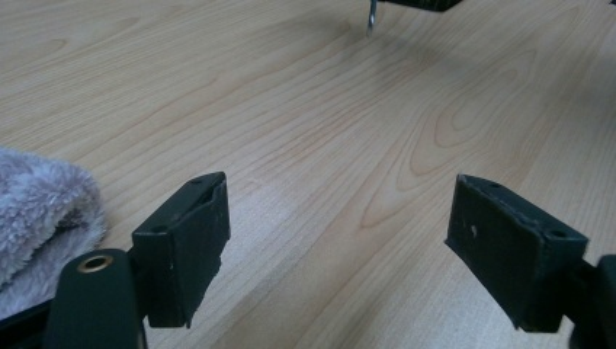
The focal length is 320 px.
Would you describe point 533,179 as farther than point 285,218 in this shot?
Yes

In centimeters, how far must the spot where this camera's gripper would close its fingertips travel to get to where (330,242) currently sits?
3.1

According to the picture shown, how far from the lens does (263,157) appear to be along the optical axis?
0.161m

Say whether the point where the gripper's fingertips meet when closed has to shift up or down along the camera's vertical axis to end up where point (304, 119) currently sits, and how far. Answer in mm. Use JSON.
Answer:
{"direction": "up", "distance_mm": 39}

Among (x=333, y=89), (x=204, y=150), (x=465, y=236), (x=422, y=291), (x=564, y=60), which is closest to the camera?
(x=465, y=236)

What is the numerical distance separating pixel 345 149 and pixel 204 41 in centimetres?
13.3

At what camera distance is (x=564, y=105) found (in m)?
0.222

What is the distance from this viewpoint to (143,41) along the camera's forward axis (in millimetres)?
213

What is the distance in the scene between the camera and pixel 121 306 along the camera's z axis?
0.051 metres

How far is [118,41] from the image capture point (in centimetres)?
21.0

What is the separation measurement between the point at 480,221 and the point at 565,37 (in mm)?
323

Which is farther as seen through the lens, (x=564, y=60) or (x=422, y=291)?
(x=564, y=60)

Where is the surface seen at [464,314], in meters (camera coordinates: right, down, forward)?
(0.061, 0.055, 0.123)

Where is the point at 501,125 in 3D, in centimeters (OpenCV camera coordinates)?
(12.3, -3.1, 20.0)

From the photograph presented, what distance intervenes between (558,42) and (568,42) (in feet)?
0.037

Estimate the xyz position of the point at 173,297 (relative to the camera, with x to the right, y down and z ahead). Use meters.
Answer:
(-0.028, 0.026, 0.066)

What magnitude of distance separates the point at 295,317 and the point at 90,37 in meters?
0.223

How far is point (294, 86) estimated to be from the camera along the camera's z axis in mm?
201

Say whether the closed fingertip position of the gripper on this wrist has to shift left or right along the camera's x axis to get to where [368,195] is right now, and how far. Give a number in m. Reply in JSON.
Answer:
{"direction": "right", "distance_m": 0.020}

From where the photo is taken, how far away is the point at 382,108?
0.197 metres

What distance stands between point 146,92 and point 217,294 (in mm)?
128

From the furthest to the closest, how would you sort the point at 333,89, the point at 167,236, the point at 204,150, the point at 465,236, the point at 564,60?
the point at 564,60
the point at 333,89
the point at 204,150
the point at 465,236
the point at 167,236

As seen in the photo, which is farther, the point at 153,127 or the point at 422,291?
the point at 153,127

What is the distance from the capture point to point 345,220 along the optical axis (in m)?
0.144

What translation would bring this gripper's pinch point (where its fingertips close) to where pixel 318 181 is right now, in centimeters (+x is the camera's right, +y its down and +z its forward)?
(-0.4, -0.5, 4.3)

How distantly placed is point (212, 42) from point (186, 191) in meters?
0.173

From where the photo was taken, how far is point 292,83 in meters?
0.202
